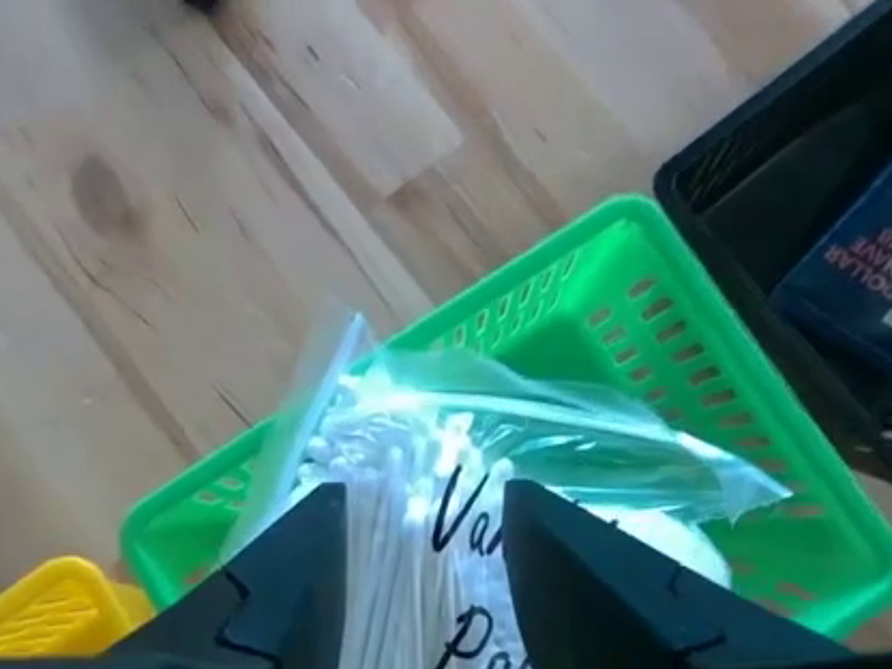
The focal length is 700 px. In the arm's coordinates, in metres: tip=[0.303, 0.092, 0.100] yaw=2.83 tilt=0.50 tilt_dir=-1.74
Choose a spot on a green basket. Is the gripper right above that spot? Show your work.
Green basket: pixel (657, 281)
Going straight down, the gripper lands at: (429, 489)
Offset right in the picture ≈ 0.057 m
Offset up in the picture ≈ 0.053 m
Picture right, in the arm's axes = (cos(yaw), sin(yaw)) = (cos(2.83), sin(2.83)) = (-0.952, 0.307)
Picture up, in the arm's axes = (-sin(yaw), cos(yaw)) = (-0.307, -0.952)
Move = offset right · picture right + offset up · picture up = 0.057 · (-0.952, 0.307) + 0.053 · (-0.307, -0.952) = (-0.071, -0.033) m
Target = tip + move = (0.303, 0.092) + (-0.071, -0.033) = (0.232, 0.059) m
Length of the move = √((-0.071)² + (-0.033)²) = 0.078 m
Lined up (within 0.02 m)? 0.078 ≥ 0.02, so no
